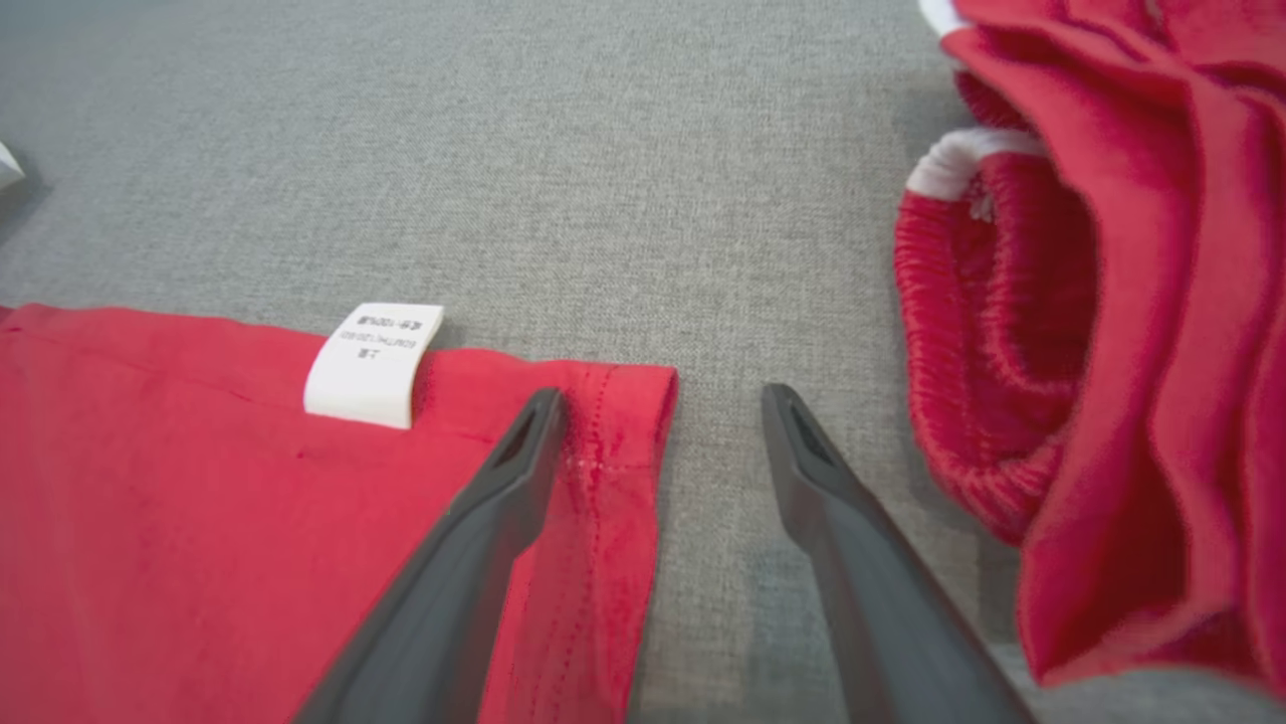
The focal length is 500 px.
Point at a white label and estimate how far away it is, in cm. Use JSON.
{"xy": [371, 363], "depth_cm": 11.1}
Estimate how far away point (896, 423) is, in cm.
10.0
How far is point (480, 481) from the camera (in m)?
0.078
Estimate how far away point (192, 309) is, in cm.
14.0
